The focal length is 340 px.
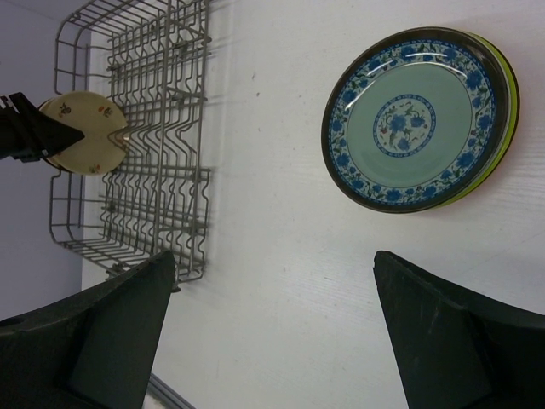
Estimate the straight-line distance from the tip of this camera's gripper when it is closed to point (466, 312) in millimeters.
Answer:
84

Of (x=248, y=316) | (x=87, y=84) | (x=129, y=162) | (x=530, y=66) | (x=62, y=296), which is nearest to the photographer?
(x=530, y=66)

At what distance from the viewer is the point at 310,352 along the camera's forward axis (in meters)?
0.392

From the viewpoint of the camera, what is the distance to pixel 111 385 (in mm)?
93

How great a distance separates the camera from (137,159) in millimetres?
640

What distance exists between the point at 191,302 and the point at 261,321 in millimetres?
153

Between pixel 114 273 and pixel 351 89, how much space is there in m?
0.450

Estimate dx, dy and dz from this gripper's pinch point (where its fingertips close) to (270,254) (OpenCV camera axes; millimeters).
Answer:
(-6, 38, 282)

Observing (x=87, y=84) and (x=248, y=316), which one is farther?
(x=87, y=84)

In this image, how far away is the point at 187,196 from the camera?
0.538m

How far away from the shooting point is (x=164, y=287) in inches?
5.40

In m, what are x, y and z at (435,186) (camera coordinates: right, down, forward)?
(0.124, -0.016, 0.261)

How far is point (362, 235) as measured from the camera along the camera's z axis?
349 mm

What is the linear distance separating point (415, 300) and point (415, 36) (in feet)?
0.807

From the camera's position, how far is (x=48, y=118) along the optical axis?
1.699ft

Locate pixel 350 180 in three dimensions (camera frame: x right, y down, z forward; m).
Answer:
(0.067, -0.024, 0.305)

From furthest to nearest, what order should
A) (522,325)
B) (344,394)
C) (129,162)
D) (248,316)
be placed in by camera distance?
1. (129,162)
2. (248,316)
3. (344,394)
4. (522,325)

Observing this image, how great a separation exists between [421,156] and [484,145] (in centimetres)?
4.5

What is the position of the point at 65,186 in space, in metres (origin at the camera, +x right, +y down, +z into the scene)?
(-0.514, -0.050, 0.809)

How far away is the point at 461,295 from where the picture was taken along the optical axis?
0.091m

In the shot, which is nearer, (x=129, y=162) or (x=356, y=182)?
(x=356, y=182)

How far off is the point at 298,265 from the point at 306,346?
0.314 ft

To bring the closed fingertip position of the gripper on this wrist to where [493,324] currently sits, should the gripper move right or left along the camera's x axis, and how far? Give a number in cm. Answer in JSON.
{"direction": "right", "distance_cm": 4.7}

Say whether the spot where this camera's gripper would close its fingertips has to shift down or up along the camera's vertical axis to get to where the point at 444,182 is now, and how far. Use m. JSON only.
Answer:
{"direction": "up", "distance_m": 0.042}

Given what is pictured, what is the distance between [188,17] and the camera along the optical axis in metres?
0.525

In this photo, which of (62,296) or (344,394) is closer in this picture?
(344,394)

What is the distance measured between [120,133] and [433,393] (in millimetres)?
690
